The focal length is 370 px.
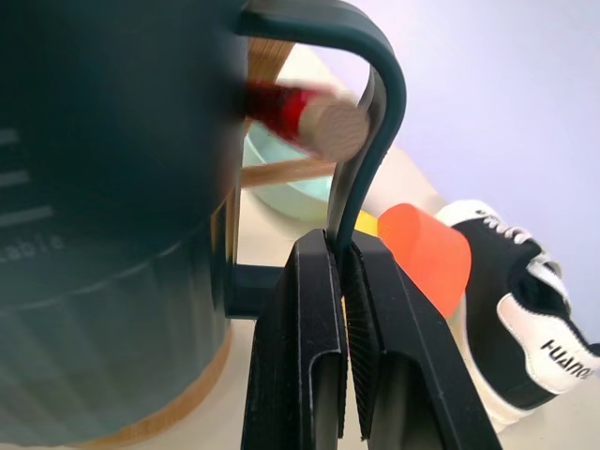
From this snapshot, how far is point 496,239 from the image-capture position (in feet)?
0.986

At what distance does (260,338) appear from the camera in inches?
2.47

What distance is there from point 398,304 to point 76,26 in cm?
6.6

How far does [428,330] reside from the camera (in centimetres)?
6.2

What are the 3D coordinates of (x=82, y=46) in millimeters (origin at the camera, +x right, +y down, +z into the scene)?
(-31, -26, 54)

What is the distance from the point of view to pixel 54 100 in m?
0.056

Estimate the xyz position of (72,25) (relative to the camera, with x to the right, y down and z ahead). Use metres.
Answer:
(-0.031, -0.028, 0.051)

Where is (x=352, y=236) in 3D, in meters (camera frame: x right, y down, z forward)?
(0.013, 0.003, 0.084)

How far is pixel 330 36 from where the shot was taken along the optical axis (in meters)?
0.057

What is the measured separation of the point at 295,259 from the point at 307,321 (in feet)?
0.056

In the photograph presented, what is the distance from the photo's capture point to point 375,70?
6.1 cm

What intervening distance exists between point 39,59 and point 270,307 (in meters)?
0.052

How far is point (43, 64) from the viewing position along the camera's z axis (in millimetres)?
53

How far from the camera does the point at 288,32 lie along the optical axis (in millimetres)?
57

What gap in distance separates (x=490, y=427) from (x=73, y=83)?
0.263 feet

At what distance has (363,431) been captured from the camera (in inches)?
2.63
